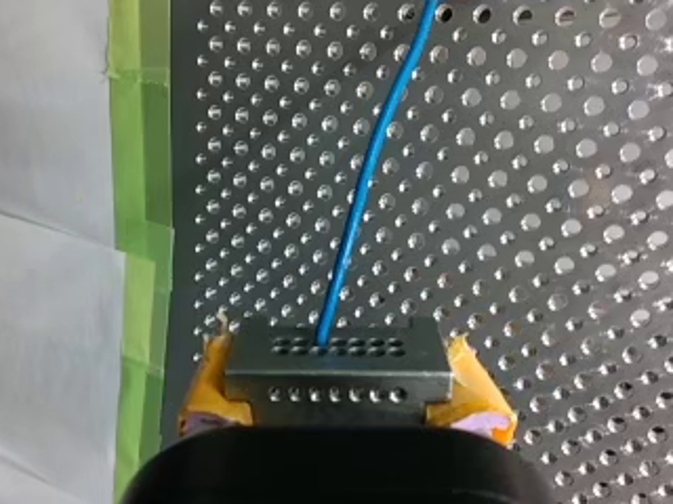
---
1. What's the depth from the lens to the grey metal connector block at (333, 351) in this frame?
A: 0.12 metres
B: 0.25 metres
A
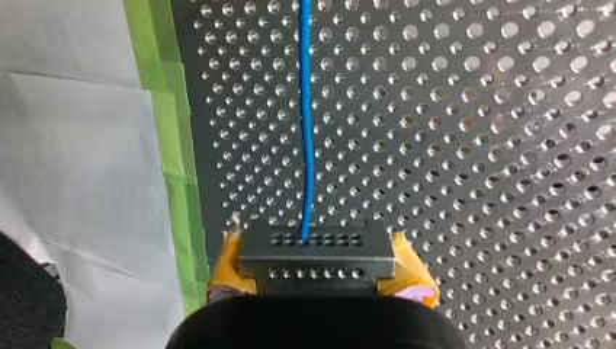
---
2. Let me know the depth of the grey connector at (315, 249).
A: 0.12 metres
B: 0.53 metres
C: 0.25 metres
A
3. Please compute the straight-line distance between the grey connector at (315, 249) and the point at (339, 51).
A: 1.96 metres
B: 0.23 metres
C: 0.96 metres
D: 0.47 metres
B
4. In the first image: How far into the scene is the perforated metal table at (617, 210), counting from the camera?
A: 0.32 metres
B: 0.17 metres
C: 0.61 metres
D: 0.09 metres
A
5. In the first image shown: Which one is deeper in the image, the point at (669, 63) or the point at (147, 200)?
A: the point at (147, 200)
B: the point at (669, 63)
A
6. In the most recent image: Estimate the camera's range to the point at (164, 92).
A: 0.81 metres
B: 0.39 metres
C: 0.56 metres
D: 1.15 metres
B
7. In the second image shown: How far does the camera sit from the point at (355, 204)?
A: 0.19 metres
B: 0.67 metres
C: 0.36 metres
C
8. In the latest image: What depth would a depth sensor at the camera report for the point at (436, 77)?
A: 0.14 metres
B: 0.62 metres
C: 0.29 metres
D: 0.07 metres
C
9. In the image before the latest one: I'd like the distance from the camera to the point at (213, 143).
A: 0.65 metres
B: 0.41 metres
B
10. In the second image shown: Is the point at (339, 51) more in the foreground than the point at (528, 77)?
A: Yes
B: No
B
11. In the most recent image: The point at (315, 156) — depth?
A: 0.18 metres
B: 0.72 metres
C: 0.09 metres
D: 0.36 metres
D
